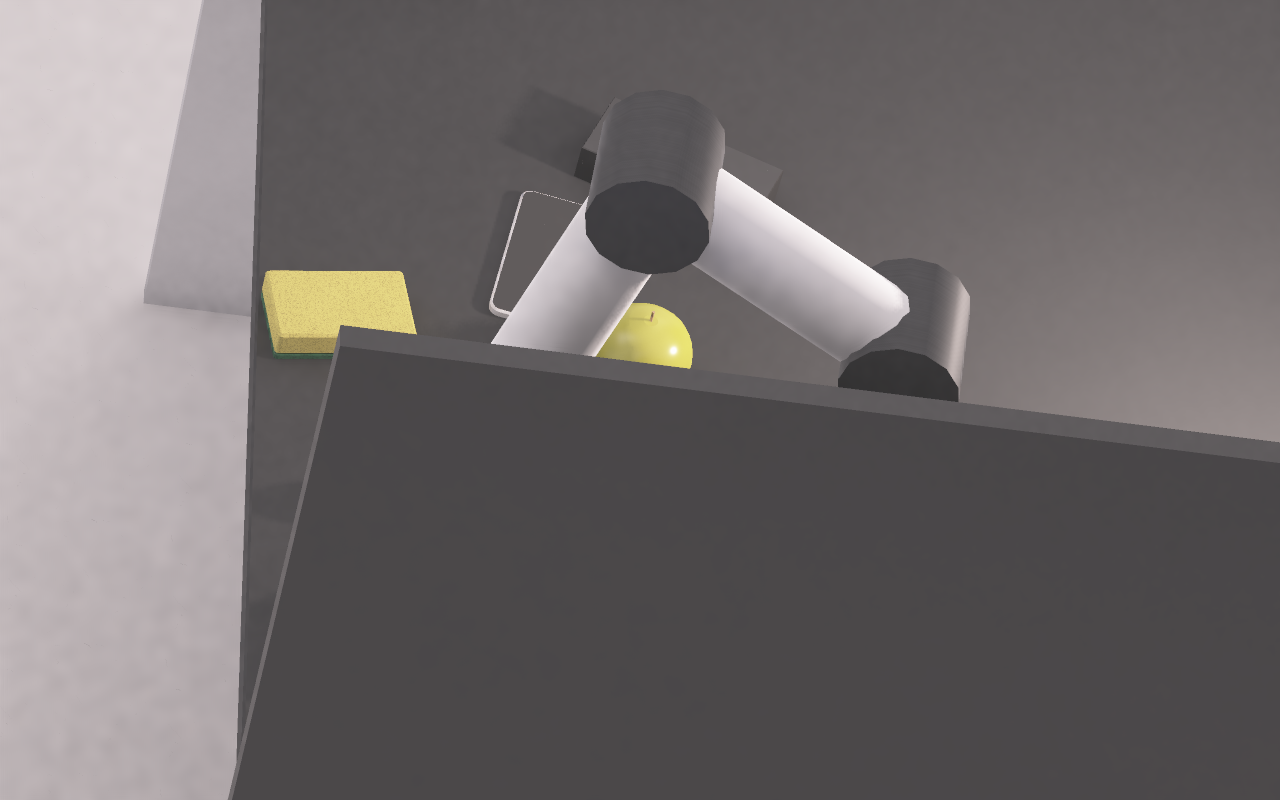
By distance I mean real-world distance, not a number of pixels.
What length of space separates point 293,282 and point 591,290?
0.583 meters

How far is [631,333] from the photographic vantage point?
4.499 metres

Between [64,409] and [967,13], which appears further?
[64,409]

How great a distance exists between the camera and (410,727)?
4.084 metres

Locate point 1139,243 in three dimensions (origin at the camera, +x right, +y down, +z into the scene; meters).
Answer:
(0.426, -0.134, 4.802)

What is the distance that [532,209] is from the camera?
466.7 centimetres

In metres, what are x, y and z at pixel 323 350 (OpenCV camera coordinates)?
(-0.253, -0.040, 4.502)

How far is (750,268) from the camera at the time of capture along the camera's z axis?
397.4 centimetres

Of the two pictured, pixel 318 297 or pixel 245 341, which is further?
pixel 245 341

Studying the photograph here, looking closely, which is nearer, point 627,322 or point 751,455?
point 751,455

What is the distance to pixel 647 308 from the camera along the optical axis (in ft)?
14.827

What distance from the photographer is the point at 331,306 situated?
4513 millimetres

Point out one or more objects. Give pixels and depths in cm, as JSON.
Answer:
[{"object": "sponge", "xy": [328, 304], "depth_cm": 451.4}]

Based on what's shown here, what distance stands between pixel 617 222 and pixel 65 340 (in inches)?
67.82

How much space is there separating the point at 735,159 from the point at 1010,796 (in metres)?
0.773

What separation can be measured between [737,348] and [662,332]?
0.421 feet

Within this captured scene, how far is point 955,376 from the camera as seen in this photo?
13.236 ft

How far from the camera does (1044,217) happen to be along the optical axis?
15.748ft
